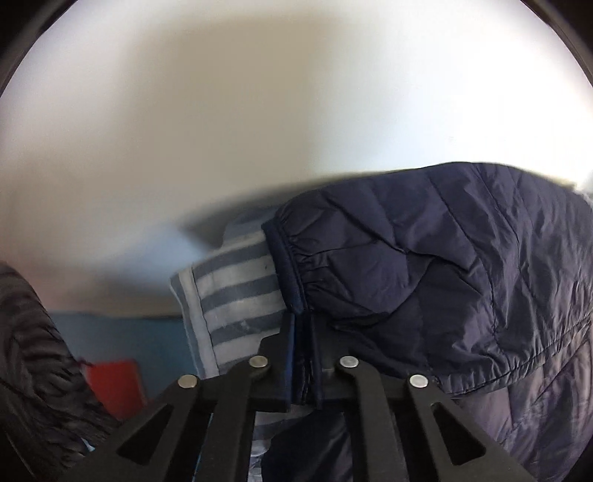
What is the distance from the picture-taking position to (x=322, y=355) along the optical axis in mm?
81

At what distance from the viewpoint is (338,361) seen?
7.4 centimetres

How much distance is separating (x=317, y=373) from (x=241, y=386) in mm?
27

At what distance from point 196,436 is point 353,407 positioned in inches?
2.00

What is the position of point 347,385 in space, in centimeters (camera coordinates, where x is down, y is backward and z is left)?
(4.4, -6.7, -1.7)

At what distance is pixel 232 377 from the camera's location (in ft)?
0.216

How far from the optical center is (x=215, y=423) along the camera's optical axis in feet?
0.151

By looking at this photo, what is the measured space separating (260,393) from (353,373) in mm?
31

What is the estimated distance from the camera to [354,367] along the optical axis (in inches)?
2.78

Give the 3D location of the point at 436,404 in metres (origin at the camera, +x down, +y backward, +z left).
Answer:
(0.048, -0.050, -0.044)

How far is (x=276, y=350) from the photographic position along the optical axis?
0.085 meters

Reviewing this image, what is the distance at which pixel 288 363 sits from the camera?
7.7 cm

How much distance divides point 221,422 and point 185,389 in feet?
0.069

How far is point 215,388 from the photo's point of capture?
2.57 inches

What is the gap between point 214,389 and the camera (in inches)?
2.54

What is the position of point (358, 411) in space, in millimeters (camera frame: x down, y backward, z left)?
(45, -53, -18)
